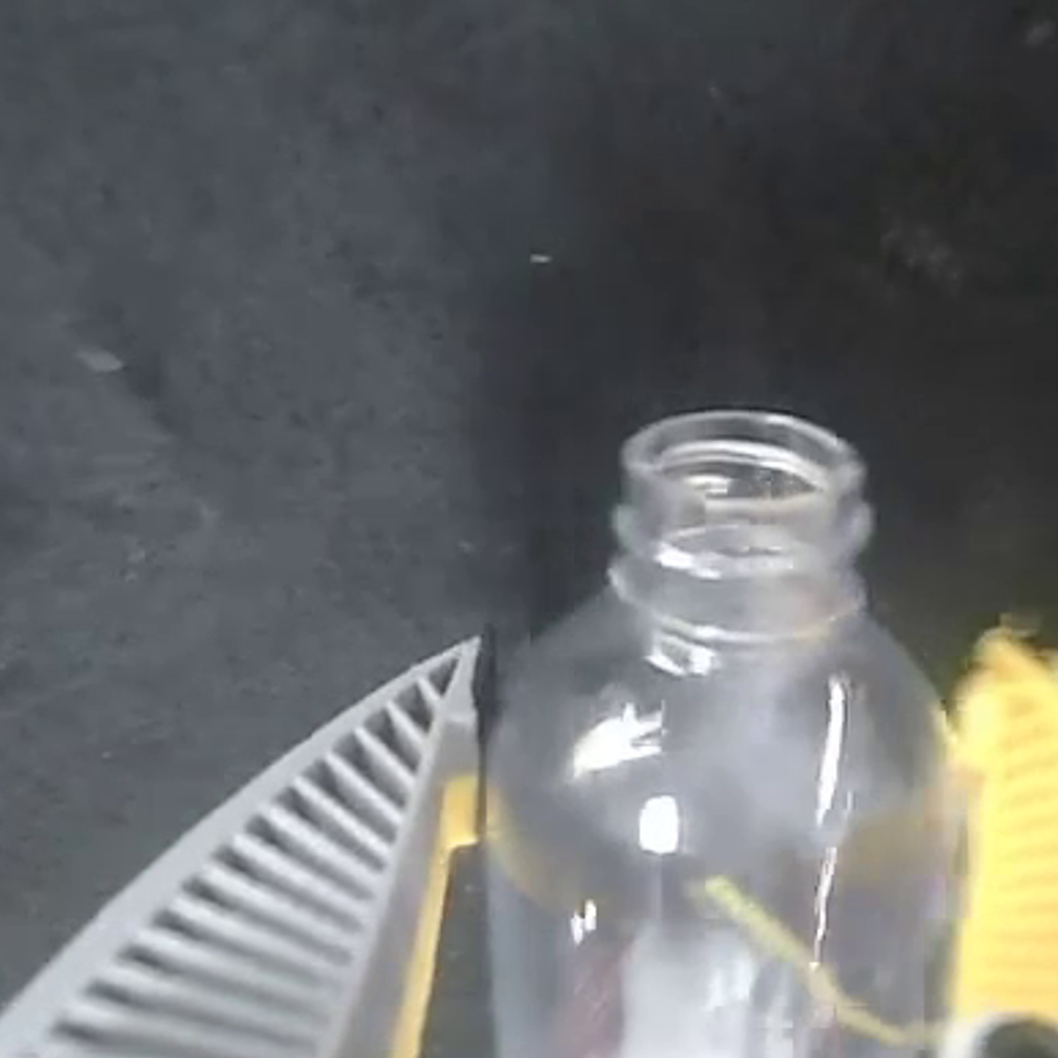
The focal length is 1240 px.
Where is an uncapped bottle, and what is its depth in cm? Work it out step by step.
Location: (731, 720)
Opposite edges: (485, 795), (958, 795)
Apparent span = 958 − 485 = 473 px
True span ≈ 4.3 cm
Depth = focal length × true span ÷ apparent span = 1240 × 4.3 ÷ 473 = 11.3 cm
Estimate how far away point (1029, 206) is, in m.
0.114
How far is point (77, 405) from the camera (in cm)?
13.5
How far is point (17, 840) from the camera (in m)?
0.161
